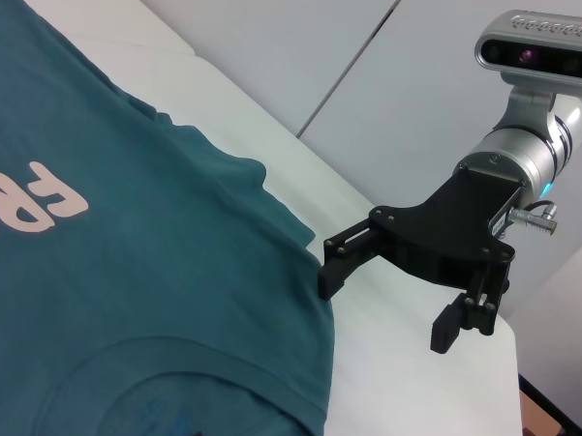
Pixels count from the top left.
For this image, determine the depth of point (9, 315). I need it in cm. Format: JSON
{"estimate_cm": 27.7}
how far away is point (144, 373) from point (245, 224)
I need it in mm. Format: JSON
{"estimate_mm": 226}
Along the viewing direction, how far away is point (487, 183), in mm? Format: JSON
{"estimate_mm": 382}
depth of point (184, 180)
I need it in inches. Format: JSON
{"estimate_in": 19.6}
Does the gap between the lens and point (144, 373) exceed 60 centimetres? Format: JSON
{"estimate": false}
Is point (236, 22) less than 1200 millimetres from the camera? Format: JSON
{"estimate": true}
